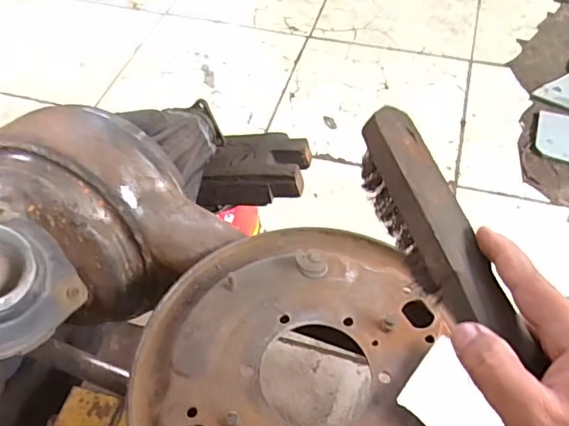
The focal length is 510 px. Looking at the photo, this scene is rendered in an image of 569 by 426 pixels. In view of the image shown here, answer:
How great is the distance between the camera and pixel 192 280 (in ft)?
1.618

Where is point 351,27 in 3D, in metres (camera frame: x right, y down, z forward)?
(0.162, -0.449, 1.245)

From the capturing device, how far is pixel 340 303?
1.546 ft

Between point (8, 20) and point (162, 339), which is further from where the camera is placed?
point (8, 20)

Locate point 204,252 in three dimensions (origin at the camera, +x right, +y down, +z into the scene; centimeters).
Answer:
(-8.1, 4.0, 51.8)

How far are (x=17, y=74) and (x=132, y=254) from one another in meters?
0.851

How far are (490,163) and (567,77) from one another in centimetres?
28.2

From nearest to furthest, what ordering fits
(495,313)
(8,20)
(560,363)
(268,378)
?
(560,363) → (495,313) → (268,378) → (8,20)

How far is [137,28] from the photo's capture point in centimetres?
124.6

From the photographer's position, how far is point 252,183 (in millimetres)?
754

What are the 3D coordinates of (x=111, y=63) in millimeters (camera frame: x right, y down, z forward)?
(-400, -347, 1186)

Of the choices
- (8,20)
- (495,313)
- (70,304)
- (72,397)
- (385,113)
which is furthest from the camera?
(8,20)

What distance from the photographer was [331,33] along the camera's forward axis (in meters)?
1.235

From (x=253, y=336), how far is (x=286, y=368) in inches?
14.60

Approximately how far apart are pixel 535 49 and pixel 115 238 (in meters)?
1.078

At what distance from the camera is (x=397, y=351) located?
440 millimetres

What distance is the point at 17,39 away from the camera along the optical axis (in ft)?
4.002

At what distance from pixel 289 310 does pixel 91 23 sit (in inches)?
42.53

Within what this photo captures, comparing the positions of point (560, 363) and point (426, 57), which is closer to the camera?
point (560, 363)

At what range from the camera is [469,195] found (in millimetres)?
981

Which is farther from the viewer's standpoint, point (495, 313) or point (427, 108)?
point (427, 108)

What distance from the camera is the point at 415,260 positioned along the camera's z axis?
31.6 centimetres

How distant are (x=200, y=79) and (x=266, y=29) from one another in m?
0.224
